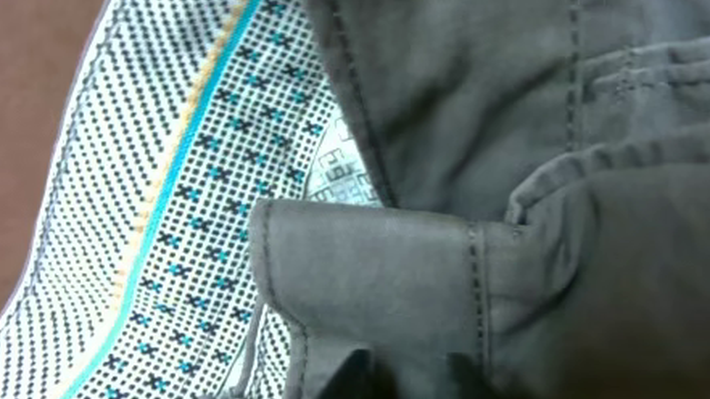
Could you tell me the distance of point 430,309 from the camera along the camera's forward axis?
3.52 inches

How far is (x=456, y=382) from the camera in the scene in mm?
77

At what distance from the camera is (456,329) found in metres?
0.09

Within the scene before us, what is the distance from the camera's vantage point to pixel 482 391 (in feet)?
0.24

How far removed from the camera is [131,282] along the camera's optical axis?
144mm

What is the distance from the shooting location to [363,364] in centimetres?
8.7

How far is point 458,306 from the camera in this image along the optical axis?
8.9 cm

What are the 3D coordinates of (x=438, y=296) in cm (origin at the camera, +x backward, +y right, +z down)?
(-9.0, 1.5, 1.7)

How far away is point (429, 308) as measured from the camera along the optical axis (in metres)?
0.09

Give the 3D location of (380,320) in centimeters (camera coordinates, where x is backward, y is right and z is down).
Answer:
(-9.1, 0.5, 2.1)

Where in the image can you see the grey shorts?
(668,256)
